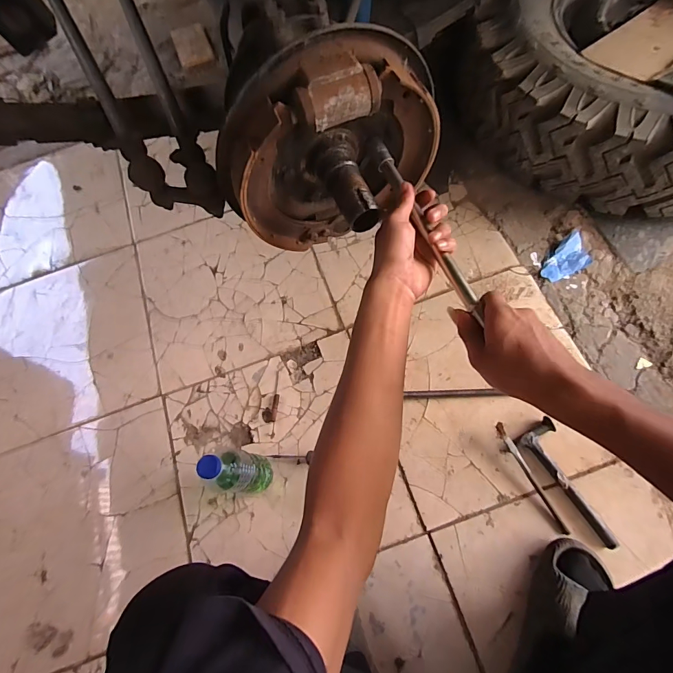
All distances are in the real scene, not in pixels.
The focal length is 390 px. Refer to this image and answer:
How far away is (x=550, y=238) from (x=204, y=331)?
2.489 ft

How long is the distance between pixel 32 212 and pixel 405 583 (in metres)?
1.17

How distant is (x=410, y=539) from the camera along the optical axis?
639 millimetres

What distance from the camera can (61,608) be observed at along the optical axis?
64.0 cm

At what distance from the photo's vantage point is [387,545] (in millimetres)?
637

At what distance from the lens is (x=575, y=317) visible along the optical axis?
2.447 ft

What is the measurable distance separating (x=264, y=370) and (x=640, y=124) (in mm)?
801

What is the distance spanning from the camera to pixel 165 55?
1091mm

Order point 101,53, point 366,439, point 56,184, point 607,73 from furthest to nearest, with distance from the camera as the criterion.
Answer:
point 101,53 → point 56,184 → point 607,73 → point 366,439

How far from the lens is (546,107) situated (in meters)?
0.71

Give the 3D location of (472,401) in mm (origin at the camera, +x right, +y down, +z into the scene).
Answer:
(246, 117, 699)

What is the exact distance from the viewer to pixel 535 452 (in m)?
0.65

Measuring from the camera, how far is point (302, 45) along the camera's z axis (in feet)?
1.16

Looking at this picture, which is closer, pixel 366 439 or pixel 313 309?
pixel 366 439

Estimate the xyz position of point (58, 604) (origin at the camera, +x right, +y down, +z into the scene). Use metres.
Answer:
(-0.466, 0.448, 0.642)

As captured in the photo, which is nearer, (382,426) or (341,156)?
(382,426)

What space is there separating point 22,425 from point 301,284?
0.61 metres

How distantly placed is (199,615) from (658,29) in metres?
1.18

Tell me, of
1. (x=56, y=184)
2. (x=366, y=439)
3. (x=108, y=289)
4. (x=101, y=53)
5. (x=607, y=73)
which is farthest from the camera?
(x=101, y=53)

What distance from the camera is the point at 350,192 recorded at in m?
0.43

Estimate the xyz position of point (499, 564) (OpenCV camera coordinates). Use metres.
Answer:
(0.257, 0.360, 0.610)

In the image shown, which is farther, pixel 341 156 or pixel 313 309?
pixel 313 309

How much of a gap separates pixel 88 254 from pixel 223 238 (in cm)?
32.7
